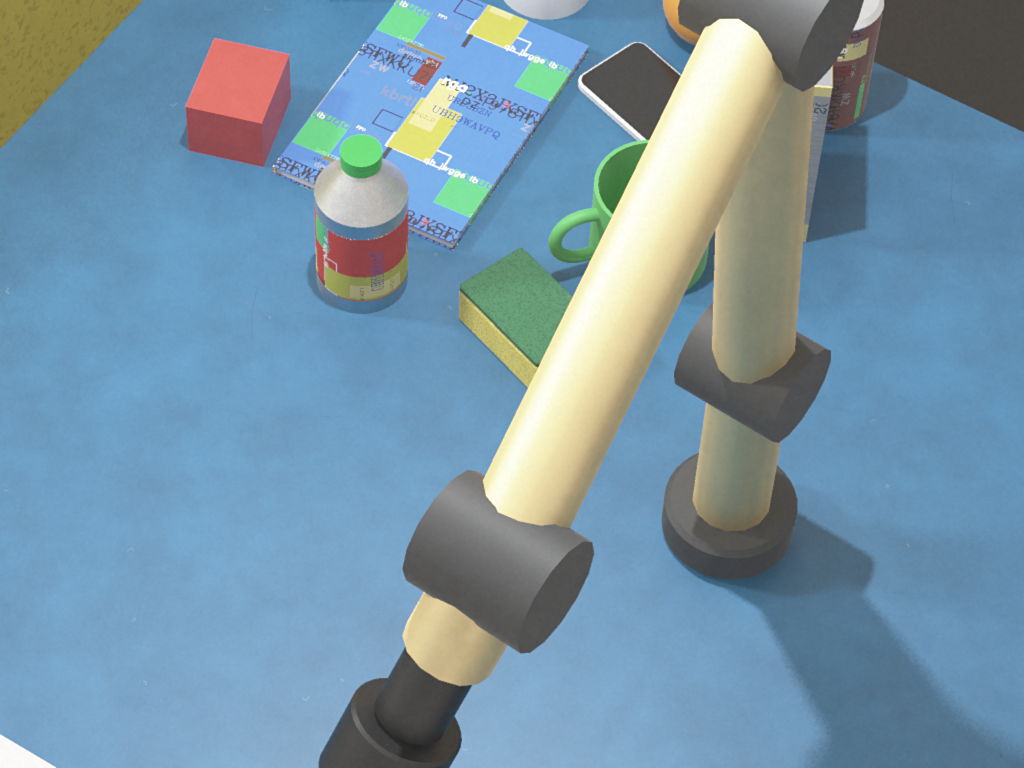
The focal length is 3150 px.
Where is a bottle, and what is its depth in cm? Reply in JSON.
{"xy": [361, 229], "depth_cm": 224.3}
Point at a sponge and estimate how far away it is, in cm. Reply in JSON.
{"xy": [514, 311], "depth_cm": 227.8}
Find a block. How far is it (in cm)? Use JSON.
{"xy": [238, 102], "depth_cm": 237.2}
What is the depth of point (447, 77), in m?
2.45
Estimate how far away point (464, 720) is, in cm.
212.3
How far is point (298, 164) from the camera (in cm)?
239.2
